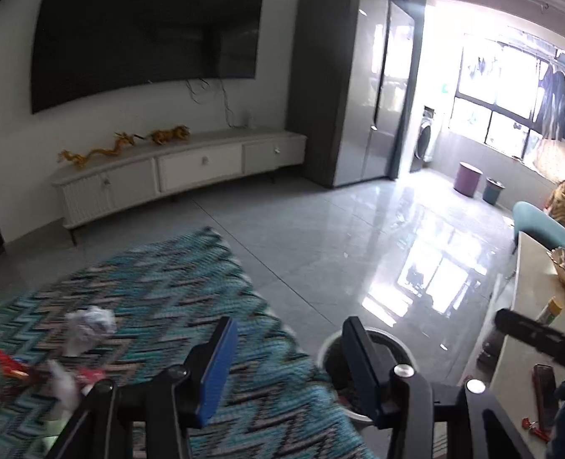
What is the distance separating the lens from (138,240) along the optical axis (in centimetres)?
123.8

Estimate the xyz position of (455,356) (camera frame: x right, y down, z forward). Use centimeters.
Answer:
(69.4, 49.3, 76.5)

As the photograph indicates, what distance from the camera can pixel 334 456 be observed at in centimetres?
17.8

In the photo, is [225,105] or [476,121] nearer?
[225,105]

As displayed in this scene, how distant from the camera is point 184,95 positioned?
1.49 meters

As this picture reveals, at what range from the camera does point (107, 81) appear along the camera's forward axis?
106.2 centimetres

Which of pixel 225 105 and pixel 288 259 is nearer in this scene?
pixel 288 259

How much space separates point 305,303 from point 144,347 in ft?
2.56

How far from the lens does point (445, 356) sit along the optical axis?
76.8cm

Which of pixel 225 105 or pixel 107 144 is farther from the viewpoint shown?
pixel 225 105

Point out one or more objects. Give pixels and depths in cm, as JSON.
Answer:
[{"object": "rug", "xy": [210, 290], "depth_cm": 36.8}]

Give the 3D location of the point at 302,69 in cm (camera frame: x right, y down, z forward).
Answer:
(14.9, -132.5, 181.9)

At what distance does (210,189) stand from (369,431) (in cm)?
174.3

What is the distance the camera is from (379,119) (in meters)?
1.95

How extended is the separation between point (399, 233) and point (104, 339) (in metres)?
1.64

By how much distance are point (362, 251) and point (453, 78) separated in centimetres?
328.0

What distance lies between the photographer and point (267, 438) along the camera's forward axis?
19.5cm

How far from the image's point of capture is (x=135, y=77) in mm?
1176
